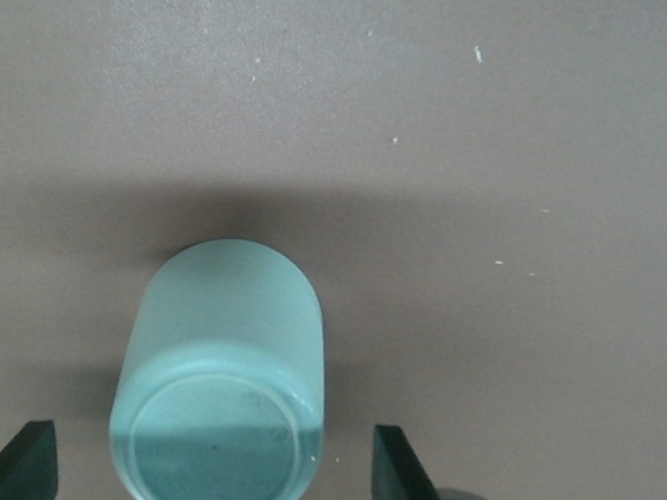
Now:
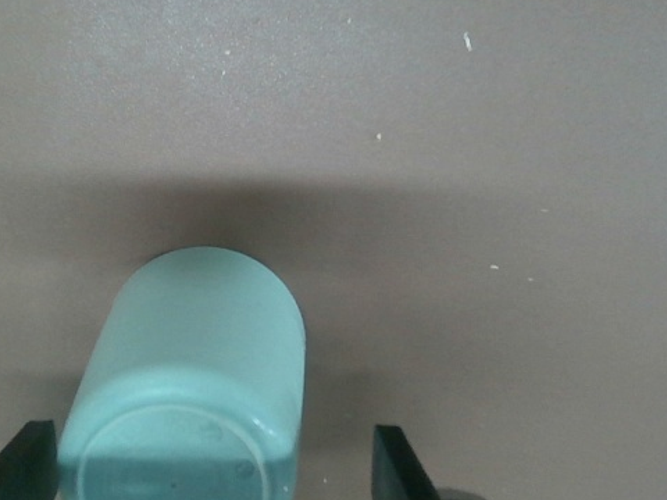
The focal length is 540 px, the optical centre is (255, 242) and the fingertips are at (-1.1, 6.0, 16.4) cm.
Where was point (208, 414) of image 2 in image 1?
[249, 383]
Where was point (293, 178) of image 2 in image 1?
[315, 177]
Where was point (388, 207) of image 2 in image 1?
[401, 205]
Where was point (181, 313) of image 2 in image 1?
[217, 297]
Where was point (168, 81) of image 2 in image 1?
[202, 85]
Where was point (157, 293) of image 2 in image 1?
[191, 280]
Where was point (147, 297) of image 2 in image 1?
[182, 283]
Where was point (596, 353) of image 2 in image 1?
[590, 346]
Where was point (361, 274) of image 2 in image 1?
[375, 268]
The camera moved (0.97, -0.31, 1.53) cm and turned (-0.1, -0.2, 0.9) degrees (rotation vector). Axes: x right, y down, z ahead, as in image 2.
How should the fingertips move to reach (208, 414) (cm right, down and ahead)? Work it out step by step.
In image 1: (249, 383)
Lens distortion: small
Corrected for the turn = (249, 383) rotated by (0.1, 0.2, -0.9) degrees = (253, 382)
Disparity in x = 253 - 208 = 45 px
Pixels from centre = 253 - 255 = -2 px
Depth = (focal length · move right - pixels from centre · move ahead) / disparity = (540 · 0.97 - (-2) · 1.53) / 45 = (523.8 - (-3.06)) / 45 = 526.86 / 45 = 11.7 cm
Right of the camera = (x - centre x) · depth / focal length = (208 - 255) · 11.7 / 540 = -1.0 cm
Down from the camera = (y - centre y) · depth / focal length = (414 - 242) · 11.7 / 540 = 3.7 cm
From the fingertips = (right, down, depth) - fingertips = (-1.0, 3.7, 11.7) - (-1.1, 6.0, 16.4) = (0.1, -2.3, -4.7) cm
If I closed now, would that point be between the fingertips? no
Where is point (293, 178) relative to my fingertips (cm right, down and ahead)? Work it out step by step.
In image 1: (315, 177)
Lens distortion: small
Corrected for the turn = (315, 177) rotated by (0.1, 0.2, -0.9) degrees = (316, 175)
Disparity in x = 316 - 293 = 23 px
Pixels from centre = 316 - 255 = 61 px
Depth = (focal length · move right - pixels from centre · move ahead) / disparity = (540 · 0.97 - 61 · 1.53) / 23 = (523.8 - 93.33) / 23 = 430.47 / 23 = 18.7 cm
Right of the camera = (x - centre x) · depth / focal length = (293 - 255) · 18.7 / 540 = 1.3 cm
Down from the camera = (y - centre y) · depth / focal length = (178 - 242) · 18.7 / 540 = -2.2 cm
From the fingertips = (right, down, depth) - fingertips = (1.3, -2.2, 18.7) - (-1.1, 6.0, 16.4) = (2.4, -8.2, 2.3) cm
If I closed now, would that point be between the fingertips? no
